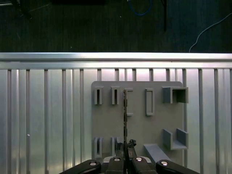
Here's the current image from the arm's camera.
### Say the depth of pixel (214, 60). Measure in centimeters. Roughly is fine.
Close to 34 cm.

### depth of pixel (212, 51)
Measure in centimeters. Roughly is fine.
121 cm.

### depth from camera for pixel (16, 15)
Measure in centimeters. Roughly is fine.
Depth: 112 cm.

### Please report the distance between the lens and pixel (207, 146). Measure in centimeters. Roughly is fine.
The depth is 34 cm.

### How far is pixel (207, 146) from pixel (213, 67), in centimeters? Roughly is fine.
That's roughly 19 cm.

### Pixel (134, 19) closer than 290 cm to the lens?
yes

